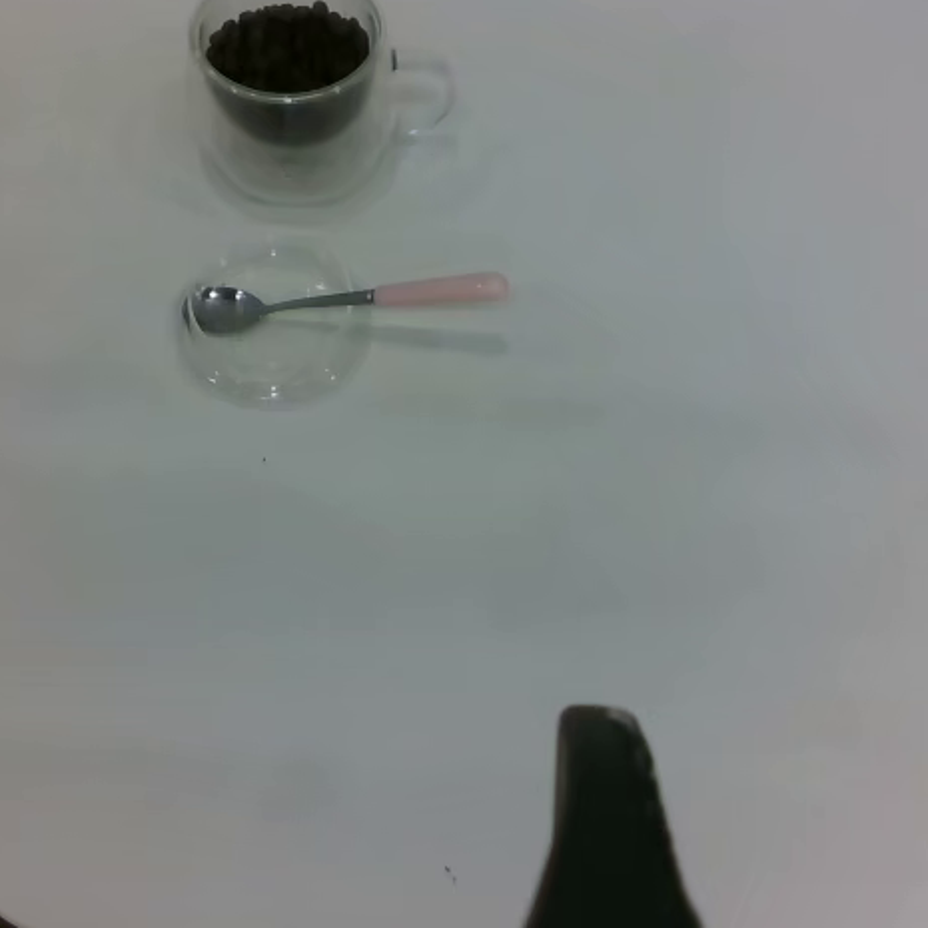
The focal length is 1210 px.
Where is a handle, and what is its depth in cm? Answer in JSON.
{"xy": [479, 288], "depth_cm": 51.1}
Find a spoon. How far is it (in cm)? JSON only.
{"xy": [224, 310], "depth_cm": 55.3}
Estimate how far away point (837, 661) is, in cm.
48.1
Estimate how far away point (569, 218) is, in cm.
59.2
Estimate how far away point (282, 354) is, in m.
0.551
